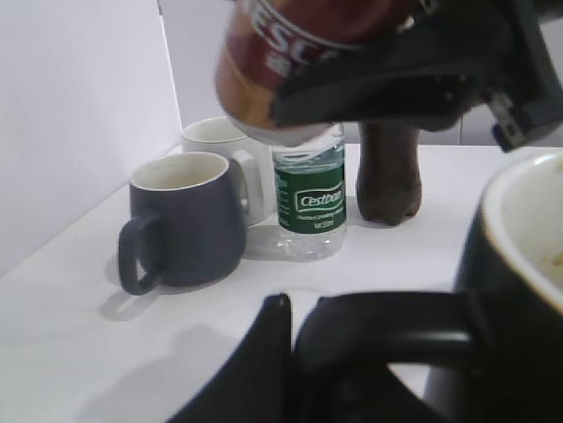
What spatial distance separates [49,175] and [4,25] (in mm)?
135

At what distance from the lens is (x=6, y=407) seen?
29.2 cm

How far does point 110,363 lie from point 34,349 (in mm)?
60

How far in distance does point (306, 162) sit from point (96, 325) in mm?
190

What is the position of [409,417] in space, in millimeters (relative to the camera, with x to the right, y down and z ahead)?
(18, 29, 68)

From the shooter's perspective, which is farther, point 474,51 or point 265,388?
point 474,51

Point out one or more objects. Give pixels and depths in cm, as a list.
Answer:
- dark grey mug (188, 223): 35.5 cm
- white mug (222, 137): 46.9 cm
- dark bottle (389, 172): 42.1 cm

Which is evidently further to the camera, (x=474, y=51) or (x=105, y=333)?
(x=105, y=333)

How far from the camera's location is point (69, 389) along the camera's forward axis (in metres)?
0.300

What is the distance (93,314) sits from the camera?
36.3cm

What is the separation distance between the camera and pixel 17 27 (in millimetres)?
423

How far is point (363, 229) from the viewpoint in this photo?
442 millimetres

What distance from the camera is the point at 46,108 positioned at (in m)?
0.460

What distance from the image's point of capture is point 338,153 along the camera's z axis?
377 mm

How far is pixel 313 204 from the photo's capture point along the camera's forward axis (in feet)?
1.242

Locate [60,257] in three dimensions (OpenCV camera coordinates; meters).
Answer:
(-0.196, 0.040, 0.440)

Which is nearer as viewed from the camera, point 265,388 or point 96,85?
point 265,388

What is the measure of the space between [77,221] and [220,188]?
0.212 m
